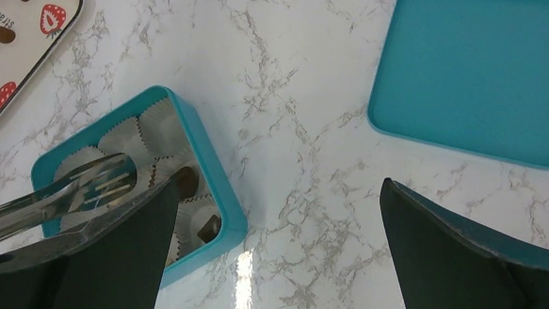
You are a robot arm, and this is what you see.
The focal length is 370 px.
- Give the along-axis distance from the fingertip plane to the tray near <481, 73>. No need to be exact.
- roughly 21 cm
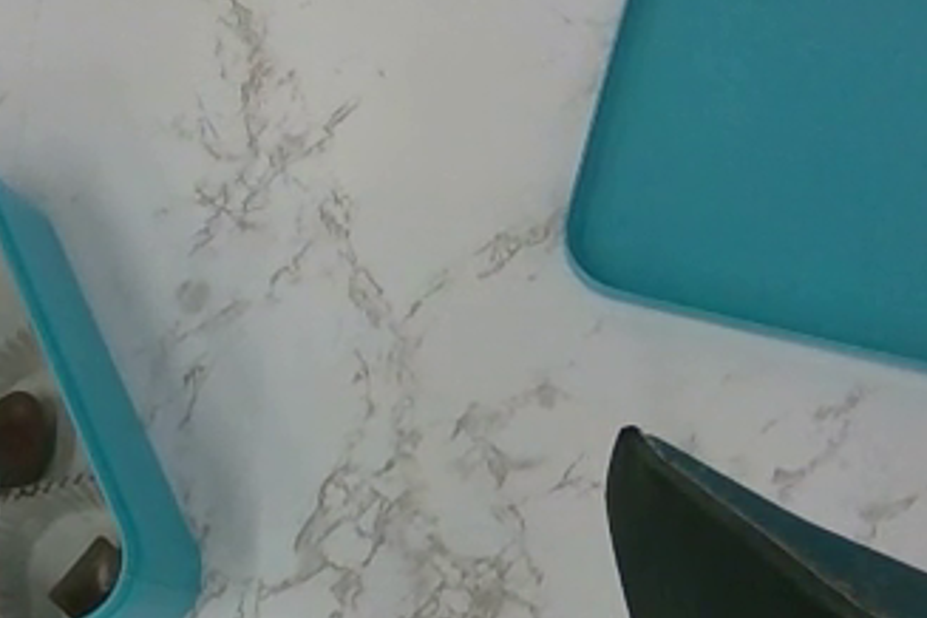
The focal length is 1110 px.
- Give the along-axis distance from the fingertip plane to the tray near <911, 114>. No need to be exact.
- roughly 21 cm
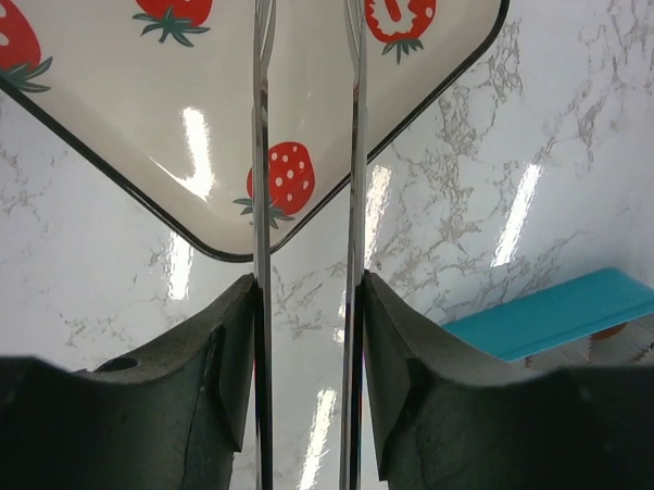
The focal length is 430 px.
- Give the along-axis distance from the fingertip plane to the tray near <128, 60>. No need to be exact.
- roughly 17 cm
